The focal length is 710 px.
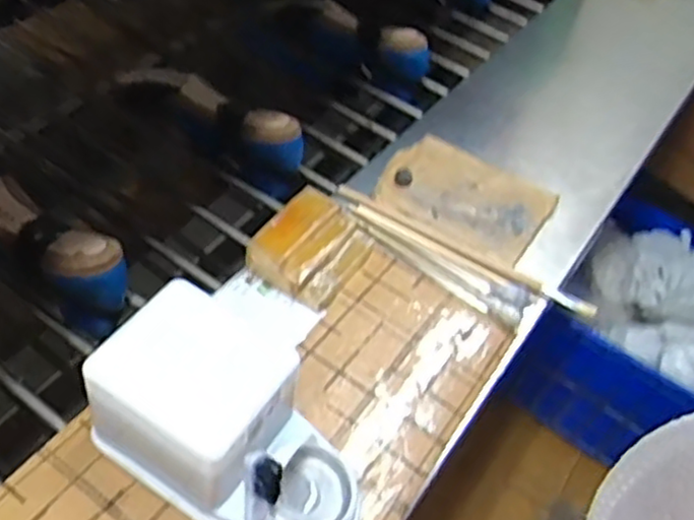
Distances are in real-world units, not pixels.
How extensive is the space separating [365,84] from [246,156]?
0.26 meters

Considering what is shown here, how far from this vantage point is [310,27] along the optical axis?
0.95 m

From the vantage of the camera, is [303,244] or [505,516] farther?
[505,516]

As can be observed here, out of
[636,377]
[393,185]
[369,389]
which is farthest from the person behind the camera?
[636,377]

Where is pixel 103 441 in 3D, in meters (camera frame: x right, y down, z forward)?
(-0.172, 0.128, 0.494)

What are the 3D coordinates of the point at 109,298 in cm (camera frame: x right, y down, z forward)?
(-21.2, 3.4, 62.2)

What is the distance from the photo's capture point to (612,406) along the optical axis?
138.0 centimetres

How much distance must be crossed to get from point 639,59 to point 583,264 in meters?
0.38

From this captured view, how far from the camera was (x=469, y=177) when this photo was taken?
0.78 meters

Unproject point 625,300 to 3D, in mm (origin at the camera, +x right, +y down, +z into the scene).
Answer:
(541, 78, 1403)

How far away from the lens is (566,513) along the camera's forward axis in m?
1.44

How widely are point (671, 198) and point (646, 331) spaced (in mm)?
300

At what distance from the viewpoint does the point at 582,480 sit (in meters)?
1.47

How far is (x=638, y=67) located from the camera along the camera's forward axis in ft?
3.88

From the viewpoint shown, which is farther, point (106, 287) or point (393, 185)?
point (393, 185)

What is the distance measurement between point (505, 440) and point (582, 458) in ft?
0.60

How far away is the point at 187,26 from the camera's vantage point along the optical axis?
109.6 cm

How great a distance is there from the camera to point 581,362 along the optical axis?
1.35 m

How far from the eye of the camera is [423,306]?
2.106 ft

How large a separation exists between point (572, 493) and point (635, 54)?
0.85m

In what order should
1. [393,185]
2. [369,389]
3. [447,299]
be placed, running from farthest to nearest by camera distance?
[393,185] → [447,299] → [369,389]

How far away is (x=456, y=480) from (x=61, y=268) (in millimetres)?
994
